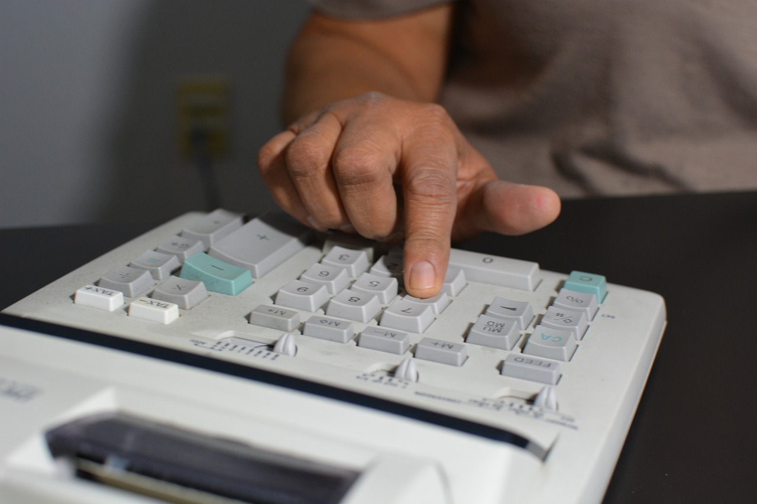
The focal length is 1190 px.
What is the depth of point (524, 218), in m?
0.41
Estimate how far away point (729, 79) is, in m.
0.54
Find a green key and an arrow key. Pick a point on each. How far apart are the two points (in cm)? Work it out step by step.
Green key: at (216, 274), depth ~ 37.3 cm
Arrow key: at (511, 311), depth ~ 35.5 cm
Gap in the image plane ~ 9.1 cm
Depth gap = 37.3 - 35.5 = 1.8 cm
Distance = sqrt(gap in the image plane**2 + depth gap**2) = sqrt(9.1**2 + 1.8**2) = 9.3 cm
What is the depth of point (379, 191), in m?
0.41
